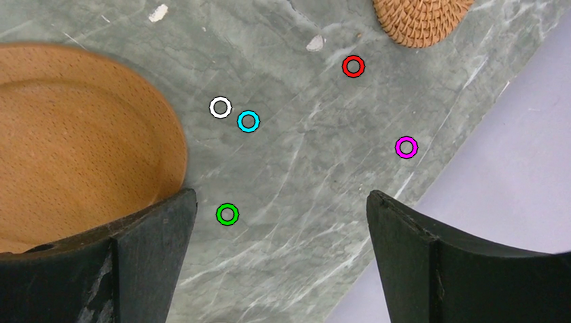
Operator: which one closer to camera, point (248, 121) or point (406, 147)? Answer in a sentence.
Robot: The closer one is point (248, 121).
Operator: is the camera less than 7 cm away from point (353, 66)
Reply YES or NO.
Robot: NO
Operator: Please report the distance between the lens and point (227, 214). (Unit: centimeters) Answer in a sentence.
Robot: I'd say 17.1 cm.
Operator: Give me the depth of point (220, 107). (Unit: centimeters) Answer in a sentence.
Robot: That's 14.1 cm.
